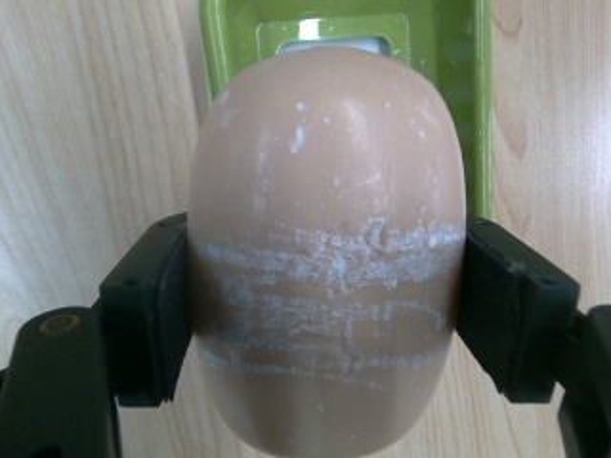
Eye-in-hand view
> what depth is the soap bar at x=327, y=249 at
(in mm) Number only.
64
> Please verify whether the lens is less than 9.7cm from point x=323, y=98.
Yes
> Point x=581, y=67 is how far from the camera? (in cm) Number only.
18.2
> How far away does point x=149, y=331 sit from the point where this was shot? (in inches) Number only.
2.4
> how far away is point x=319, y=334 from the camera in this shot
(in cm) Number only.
6.8
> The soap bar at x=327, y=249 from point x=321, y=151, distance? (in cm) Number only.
1.5
